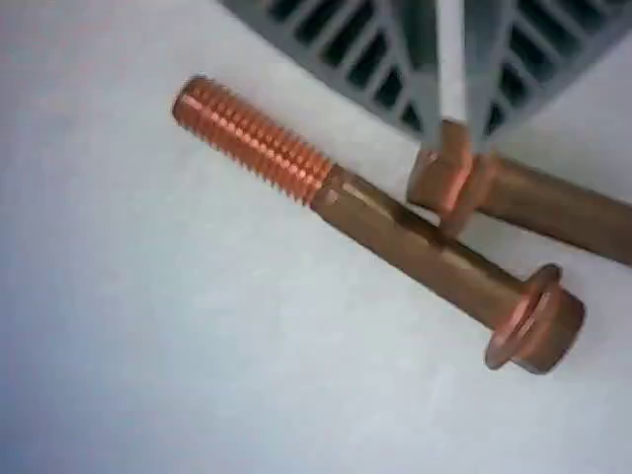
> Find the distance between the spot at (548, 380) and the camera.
~16.1 cm
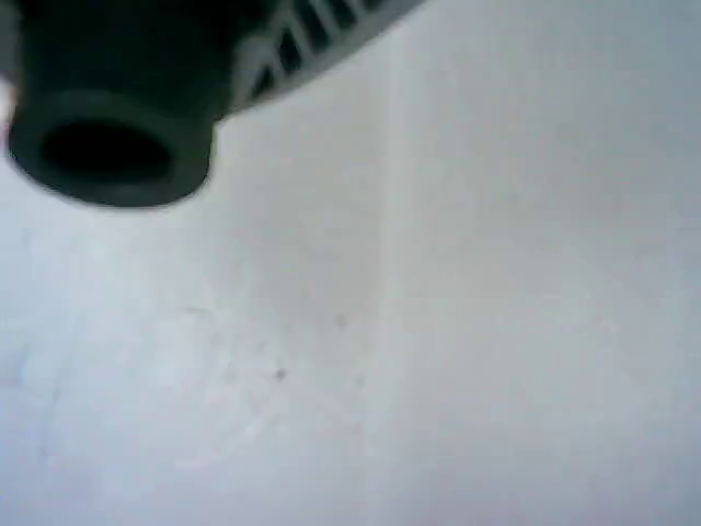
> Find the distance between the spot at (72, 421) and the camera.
~23.1 cm
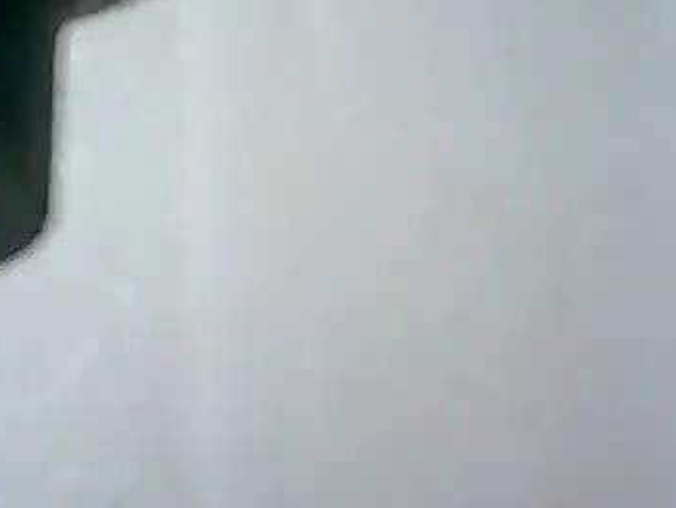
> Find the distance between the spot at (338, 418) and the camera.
~25.6 cm
